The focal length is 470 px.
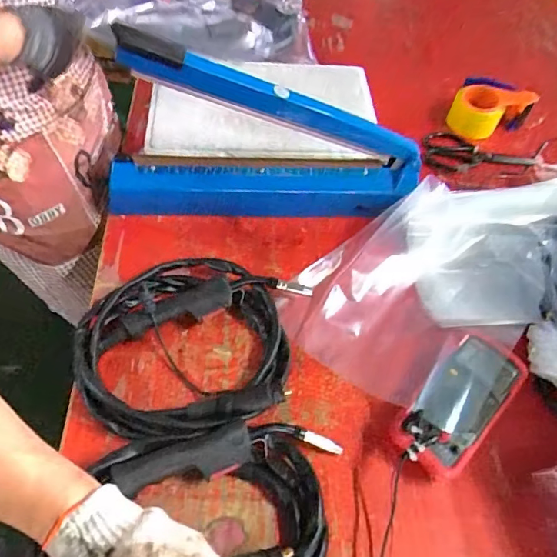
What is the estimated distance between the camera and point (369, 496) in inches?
22.60

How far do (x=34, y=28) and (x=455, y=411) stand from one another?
0.703 meters

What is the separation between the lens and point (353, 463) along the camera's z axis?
1.959 ft

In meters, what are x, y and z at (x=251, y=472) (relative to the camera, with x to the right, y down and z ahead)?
(-0.033, 0.236, 0.573)

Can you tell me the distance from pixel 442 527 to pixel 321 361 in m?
0.248

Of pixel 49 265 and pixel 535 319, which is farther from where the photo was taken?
pixel 49 265

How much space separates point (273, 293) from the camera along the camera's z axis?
69.6cm

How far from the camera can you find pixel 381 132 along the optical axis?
0.727m

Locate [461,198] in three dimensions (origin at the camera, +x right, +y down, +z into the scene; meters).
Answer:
(0.313, -0.136, 0.803)

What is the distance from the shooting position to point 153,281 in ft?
2.280

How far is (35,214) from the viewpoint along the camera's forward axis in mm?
721

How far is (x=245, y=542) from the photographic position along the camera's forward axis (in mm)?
537

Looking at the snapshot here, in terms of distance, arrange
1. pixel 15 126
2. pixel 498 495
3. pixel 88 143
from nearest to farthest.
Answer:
pixel 498 495, pixel 15 126, pixel 88 143

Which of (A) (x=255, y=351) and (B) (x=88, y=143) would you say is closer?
(A) (x=255, y=351)

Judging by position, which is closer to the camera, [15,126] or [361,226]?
[15,126]

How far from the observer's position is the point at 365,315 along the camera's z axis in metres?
0.704

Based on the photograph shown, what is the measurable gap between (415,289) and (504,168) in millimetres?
391

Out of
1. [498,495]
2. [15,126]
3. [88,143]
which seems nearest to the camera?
[498,495]

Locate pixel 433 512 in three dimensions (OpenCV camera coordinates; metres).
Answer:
(0.188, 0.284, 0.570)

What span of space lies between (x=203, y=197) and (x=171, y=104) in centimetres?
17.0

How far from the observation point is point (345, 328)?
698mm

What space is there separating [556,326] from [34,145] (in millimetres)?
784

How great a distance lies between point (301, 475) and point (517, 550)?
0.879ft
